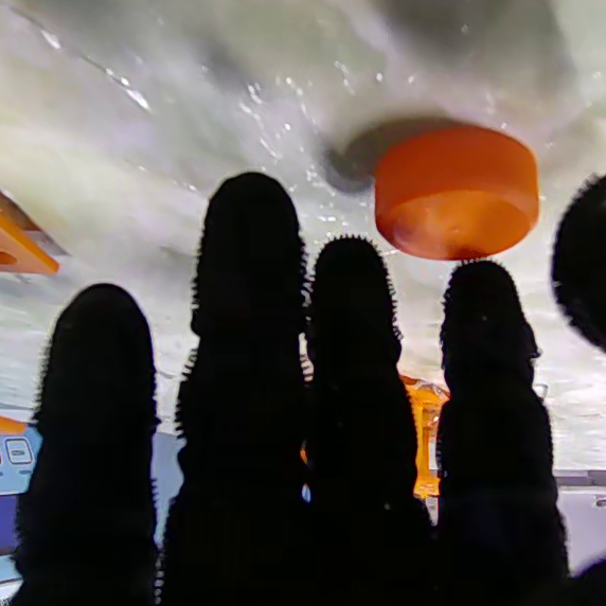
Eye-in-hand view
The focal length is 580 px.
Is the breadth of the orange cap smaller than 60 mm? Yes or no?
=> yes
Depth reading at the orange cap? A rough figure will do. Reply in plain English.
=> It's 109 mm away.
